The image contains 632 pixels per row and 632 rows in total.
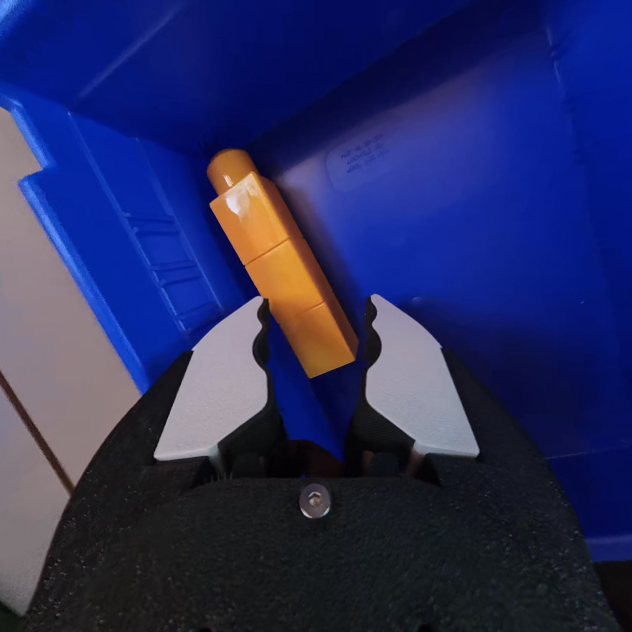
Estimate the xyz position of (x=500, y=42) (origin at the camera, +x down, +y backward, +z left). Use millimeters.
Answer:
(-130, -126, -87)

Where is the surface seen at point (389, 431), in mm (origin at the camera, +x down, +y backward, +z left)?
(29, -67, -19)

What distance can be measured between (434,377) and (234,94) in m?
0.149

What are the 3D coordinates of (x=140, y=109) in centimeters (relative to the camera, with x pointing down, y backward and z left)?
(-8.8, -11.3, 7.5)

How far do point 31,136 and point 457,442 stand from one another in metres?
0.158

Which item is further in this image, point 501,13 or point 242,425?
point 501,13

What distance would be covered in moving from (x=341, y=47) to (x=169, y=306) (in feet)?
0.459

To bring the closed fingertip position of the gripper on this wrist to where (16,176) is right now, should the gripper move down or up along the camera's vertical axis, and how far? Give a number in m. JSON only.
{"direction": "up", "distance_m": 0.097}

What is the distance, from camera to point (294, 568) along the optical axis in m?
0.042

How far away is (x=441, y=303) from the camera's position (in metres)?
0.164

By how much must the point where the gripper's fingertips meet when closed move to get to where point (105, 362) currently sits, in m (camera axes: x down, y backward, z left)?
(0.050, -0.090, 0.186)

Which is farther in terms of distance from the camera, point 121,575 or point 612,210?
point 612,210

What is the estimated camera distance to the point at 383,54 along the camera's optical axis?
134mm

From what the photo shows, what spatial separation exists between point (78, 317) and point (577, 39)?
0.354 m

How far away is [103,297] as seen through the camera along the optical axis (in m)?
0.092

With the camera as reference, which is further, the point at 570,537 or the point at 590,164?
the point at 590,164

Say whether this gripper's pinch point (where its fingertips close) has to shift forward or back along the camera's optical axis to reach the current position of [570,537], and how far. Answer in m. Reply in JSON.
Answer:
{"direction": "back", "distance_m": 0.096}

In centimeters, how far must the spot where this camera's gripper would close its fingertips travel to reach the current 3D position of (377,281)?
4.8

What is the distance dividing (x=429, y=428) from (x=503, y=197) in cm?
14.0

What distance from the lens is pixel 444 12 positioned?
0.124 m

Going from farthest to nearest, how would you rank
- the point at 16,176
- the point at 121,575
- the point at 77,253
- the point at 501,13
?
the point at 16,176 > the point at 501,13 > the point at 77,253 > the point at 121,575

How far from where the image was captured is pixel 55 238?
87 mm

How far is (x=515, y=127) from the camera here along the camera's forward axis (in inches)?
5.25

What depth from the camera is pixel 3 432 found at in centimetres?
29.1

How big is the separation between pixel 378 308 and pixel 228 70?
0.387 feet

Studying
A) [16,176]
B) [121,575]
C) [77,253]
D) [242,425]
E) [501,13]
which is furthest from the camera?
[16,176]

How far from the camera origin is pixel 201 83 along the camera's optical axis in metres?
0.112
